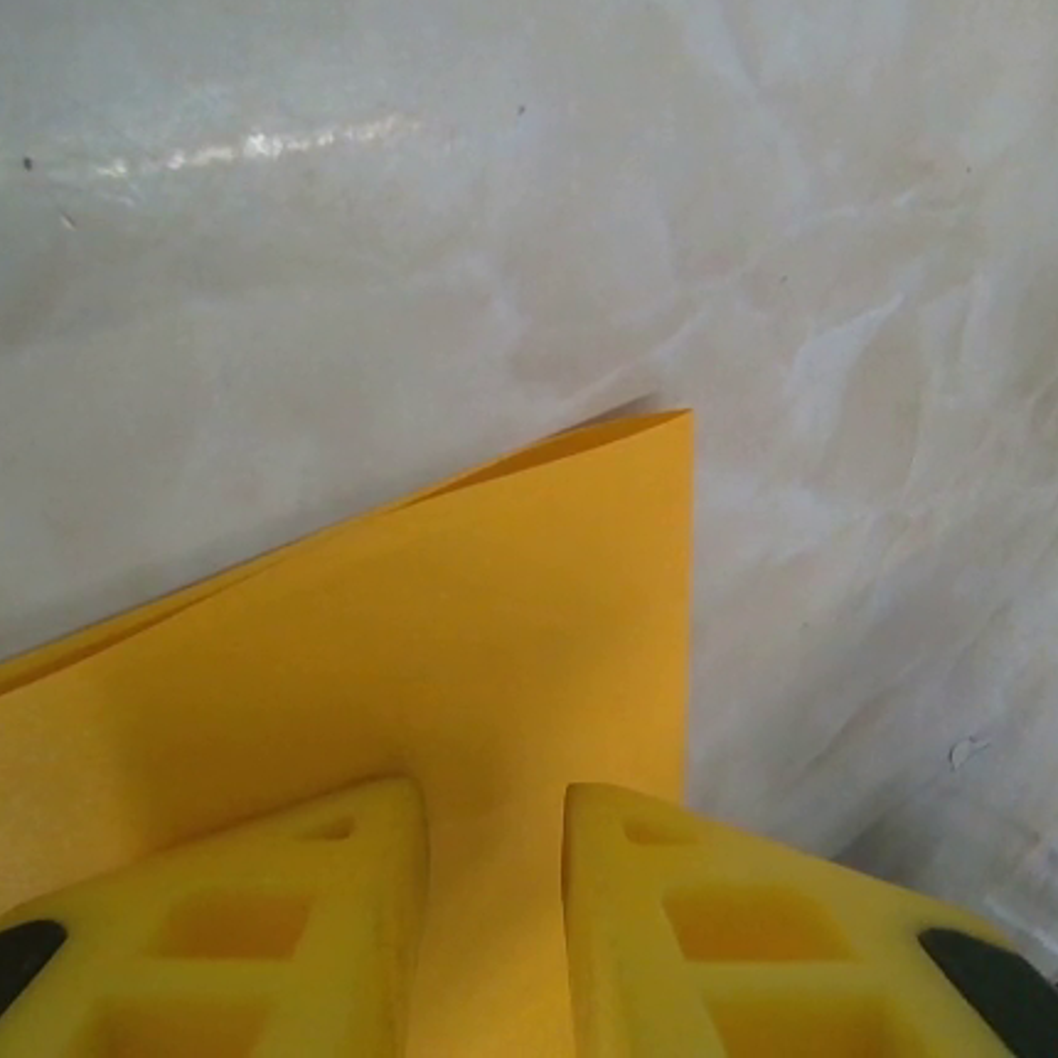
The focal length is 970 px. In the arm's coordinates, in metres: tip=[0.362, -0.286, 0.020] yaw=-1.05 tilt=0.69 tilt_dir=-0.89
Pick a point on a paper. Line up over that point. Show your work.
Paper: at (478, 638)
Going straight down, the gripper lands at: (467, 811)
Error right in the image ≈ 0.001 m
Error up in the image ≈ 0.019 m
Image right, in the arm's axes = (cos(yaw), sin(yaw)) = (cos(-1.05), sin(-1.05)) = (0.498, -0.867)
Image up, in the arm's axes = (-sin(yaw), cos(yaw)) = (0.867, 0.498)
Move = error right · image right + error up · image up = 0.001 · (0.498, -0.867) + 0.019 · (0.867, 0.498) = (0.017, 0.009) m
New position = tip + move = (0.362, -0.286) + (0.017, 0.009) = (0.379, -0.277) m
Length of the move = √(0.017² + 0.009²) = 0.019 m
Lined up before the move (within 0.02 m)? 0.019 < 0.02, so yes
